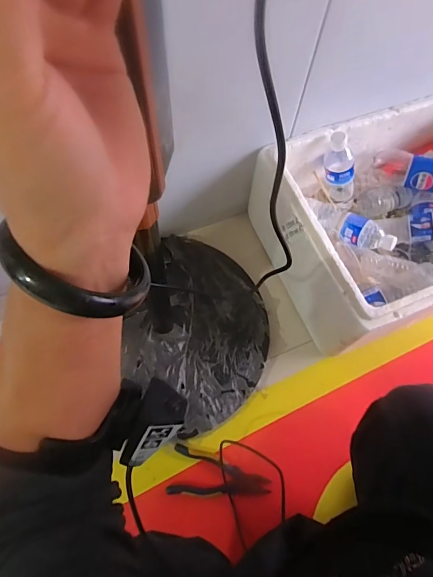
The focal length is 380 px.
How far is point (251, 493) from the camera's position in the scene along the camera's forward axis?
0.723 metres

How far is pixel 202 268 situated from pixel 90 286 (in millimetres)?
708

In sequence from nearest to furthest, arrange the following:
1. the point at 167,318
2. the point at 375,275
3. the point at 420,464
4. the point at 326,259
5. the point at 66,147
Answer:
the point at 66,147
the point at 420,464
the point at 326,259
the point at 167,318
the point at 375,275

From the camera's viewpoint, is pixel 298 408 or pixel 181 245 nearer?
pixel 298 408

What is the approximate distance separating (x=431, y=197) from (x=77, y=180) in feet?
3.135

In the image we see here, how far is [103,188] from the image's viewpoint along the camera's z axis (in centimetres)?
13.9

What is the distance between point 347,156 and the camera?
0.815 m

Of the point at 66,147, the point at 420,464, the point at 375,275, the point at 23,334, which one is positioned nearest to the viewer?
the point at 66,147

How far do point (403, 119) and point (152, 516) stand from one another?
0.965m

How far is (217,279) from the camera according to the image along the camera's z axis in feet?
2.806

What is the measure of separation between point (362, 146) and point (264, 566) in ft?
2.694

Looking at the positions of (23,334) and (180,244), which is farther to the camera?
(180,244)

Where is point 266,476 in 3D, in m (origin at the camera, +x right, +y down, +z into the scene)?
(0.097, 0.363, 0.735)

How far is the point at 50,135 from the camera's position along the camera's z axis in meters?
0.113

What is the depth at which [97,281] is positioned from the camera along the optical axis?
0.547ft

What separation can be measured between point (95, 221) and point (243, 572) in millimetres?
442

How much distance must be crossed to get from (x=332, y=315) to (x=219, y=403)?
0.913 ft

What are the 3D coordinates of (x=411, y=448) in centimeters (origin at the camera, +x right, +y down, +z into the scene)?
(22.6, 18.5, 44.3)

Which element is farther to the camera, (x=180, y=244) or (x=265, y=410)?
(x=180, y=244)

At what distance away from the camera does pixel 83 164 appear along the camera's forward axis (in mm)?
127

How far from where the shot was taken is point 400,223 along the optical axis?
0.863m

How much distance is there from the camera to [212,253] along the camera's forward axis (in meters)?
0.900

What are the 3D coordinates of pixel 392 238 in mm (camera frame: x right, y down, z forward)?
(367, -105, 798)
